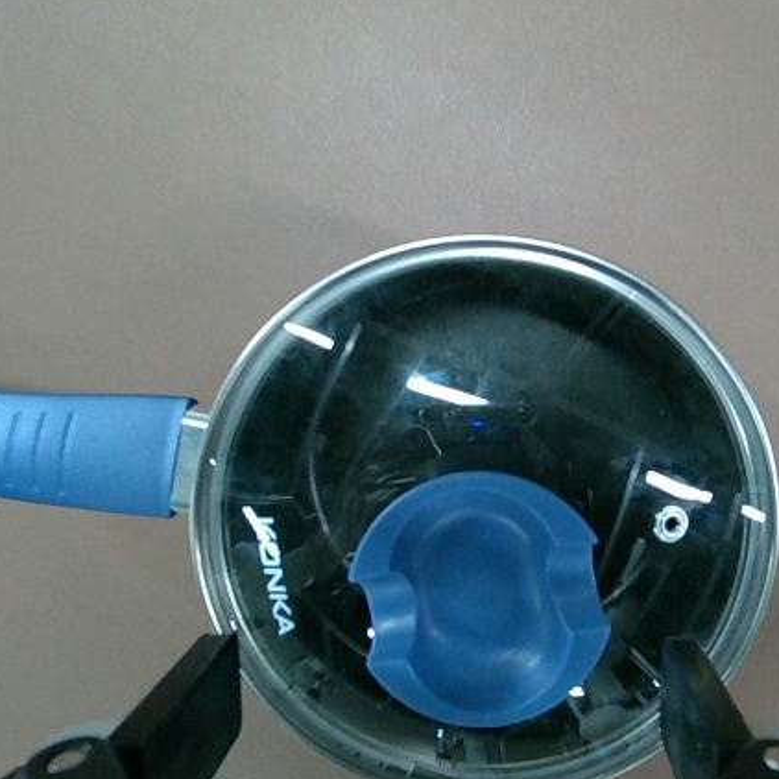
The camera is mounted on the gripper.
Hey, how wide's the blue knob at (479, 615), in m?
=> about 0.054 m
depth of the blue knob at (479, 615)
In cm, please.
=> about 17.2 cm
